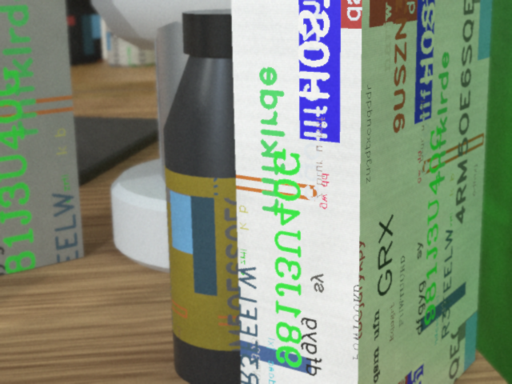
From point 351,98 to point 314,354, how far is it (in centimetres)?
7.1

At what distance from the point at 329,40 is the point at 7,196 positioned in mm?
233

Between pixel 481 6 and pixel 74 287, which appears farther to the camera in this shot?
pixel 74 287

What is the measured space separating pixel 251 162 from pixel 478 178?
3.66 inches

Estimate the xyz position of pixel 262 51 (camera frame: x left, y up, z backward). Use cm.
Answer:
(-0.2, 3.6, -22.5)

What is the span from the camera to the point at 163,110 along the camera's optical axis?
0.42 metres

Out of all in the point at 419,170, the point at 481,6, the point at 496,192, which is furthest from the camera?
the point at 496,192

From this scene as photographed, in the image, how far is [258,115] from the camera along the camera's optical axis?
0.23m

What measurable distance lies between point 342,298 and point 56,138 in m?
0.22

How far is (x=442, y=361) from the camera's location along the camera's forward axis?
28.4 cm

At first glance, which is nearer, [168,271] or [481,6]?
[481,6]

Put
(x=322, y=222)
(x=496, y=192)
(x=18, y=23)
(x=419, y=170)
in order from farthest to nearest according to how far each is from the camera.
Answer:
(x=496, y=192), (x=18, y=23), (x=419, y=170), (x=322, y=222)

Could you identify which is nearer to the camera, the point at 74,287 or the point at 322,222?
the point at 322,222

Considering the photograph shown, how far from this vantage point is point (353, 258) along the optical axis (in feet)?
0.73

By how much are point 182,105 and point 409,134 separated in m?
0.08

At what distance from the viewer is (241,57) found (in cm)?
22.9

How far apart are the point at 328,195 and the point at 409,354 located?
6.5cm

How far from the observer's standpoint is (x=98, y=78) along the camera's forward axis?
1206mm

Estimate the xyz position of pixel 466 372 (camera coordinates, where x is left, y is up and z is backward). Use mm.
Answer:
(-73, -63, -304)

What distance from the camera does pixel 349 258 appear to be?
0.735 ft

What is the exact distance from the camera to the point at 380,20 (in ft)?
0.71

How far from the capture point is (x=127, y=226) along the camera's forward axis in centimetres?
41.6

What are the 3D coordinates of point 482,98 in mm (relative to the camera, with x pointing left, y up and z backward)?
(-73, 30, -283)
